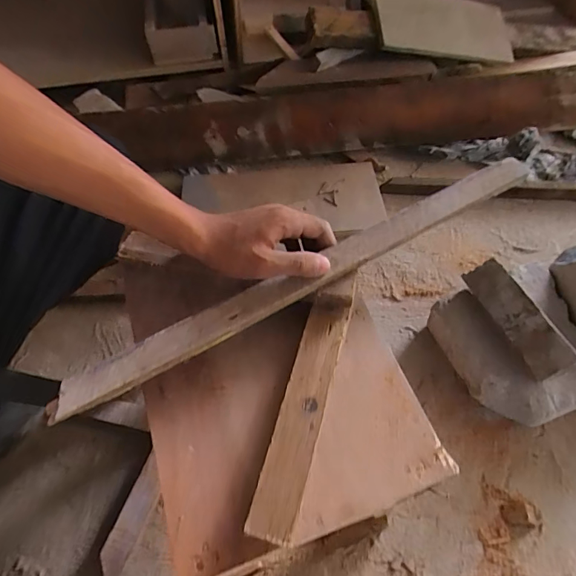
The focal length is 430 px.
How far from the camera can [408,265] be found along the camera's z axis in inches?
29.38

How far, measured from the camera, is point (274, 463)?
1.073ft

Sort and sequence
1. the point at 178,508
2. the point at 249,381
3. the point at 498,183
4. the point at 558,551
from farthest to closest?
1. the point at 558,551
2. the point at 498,183
3. the point at 249,381
4. the point at 178,508

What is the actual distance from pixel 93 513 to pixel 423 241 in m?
0.642

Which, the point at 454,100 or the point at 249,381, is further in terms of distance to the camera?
the point at 454,100

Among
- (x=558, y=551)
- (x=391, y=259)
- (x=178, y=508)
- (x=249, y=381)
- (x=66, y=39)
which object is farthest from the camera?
(x=66, y=39)

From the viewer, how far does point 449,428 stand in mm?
585

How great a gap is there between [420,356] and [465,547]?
0.246 metres

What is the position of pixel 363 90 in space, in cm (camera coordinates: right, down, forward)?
(15.8, -41.6, 90.6)

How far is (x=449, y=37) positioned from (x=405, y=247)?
50.8cm

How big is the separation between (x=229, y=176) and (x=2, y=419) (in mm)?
554

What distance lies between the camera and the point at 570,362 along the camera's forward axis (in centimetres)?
51.5

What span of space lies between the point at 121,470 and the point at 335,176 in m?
0.611

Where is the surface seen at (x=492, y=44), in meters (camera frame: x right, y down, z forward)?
(0.469, -0.557, 0.985)

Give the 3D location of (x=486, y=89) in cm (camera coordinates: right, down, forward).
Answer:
(42.7, -42.9, 92.9)

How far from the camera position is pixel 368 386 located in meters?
0.381

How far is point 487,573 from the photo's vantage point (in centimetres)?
48.5

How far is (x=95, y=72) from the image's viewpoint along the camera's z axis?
1175 mm

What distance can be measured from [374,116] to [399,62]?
128 millimetres

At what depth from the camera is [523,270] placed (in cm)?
65.3

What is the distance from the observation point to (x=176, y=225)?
0.361 m

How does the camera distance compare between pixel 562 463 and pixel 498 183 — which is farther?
pixel 562 463

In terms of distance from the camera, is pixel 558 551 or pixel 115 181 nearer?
pixel 115 181
